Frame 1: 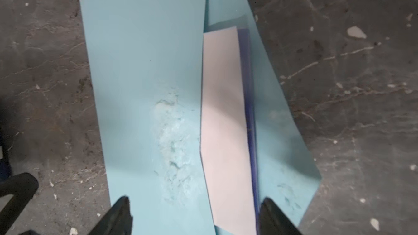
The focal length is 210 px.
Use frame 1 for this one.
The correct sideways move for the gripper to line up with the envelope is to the left.
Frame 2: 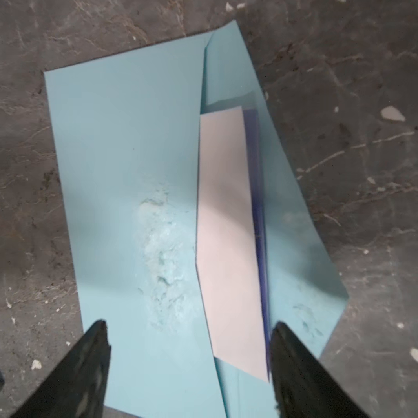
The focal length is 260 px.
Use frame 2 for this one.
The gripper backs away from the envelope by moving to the right.
